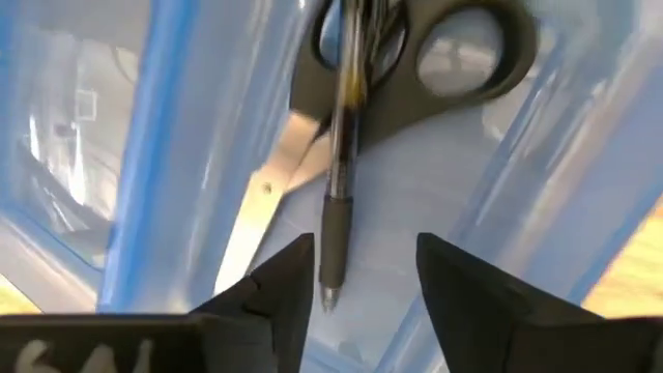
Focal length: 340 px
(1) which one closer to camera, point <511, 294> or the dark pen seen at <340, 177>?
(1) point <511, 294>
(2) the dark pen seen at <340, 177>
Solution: 1
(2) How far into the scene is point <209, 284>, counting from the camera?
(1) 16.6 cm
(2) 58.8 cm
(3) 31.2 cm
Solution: 1
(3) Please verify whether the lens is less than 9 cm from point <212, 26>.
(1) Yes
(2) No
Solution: 2
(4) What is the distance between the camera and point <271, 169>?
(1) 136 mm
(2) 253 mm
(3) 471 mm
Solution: 1
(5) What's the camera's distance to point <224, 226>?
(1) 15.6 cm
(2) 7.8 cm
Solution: 1
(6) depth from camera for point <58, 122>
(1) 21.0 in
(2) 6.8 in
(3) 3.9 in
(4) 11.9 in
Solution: 2
